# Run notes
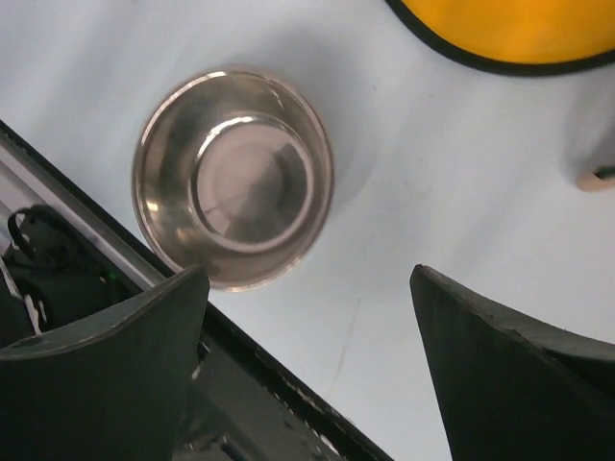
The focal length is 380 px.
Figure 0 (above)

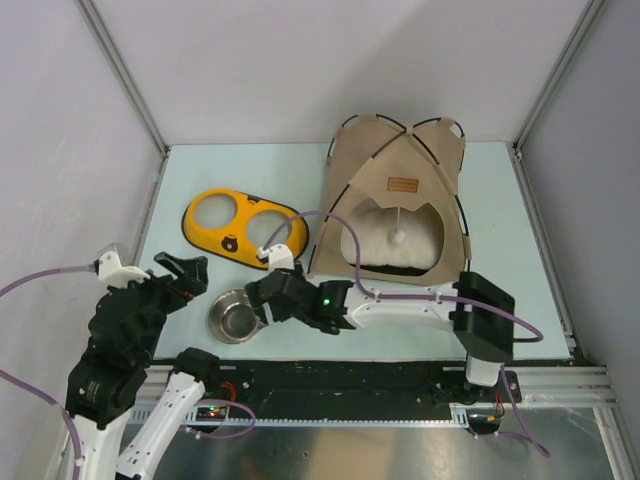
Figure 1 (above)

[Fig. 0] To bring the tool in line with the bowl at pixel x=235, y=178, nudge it left.
